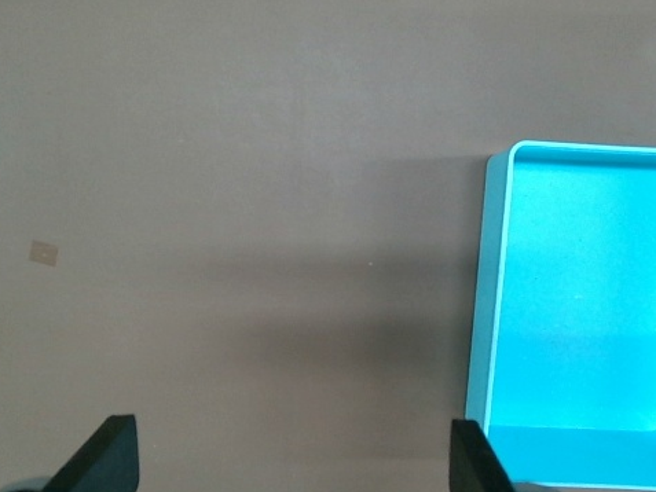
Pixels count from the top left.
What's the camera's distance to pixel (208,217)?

approximately 0.570 meters

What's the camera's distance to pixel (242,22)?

approximately 0.539 meters

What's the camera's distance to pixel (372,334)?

approximately 0.586 meters

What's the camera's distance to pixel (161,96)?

approximately 0.551 meters

